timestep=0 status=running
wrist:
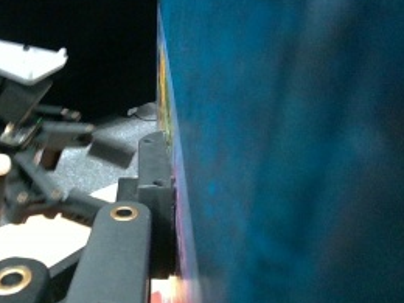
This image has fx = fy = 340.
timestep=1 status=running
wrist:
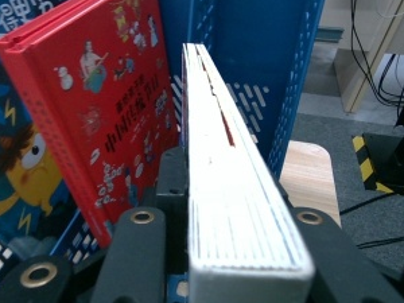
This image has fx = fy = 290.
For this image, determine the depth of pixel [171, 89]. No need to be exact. 0.3 m.
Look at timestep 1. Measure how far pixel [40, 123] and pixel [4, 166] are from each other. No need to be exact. 0.1 m.
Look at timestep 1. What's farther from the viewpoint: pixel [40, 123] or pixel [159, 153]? Pixel [159, 153].
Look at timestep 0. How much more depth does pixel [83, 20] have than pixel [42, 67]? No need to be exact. 1.0 m.
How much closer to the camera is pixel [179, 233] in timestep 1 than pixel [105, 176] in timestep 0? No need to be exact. 1.3 m.
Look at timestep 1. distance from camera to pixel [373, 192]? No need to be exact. 1.2 m.
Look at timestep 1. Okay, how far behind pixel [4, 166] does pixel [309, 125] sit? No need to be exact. 1.3 m.
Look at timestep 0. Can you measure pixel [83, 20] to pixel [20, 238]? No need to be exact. 1.1 m.
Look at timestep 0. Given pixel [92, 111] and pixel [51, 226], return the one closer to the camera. Pixel [51, 226].
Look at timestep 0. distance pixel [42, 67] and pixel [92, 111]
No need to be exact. 1.4 m.
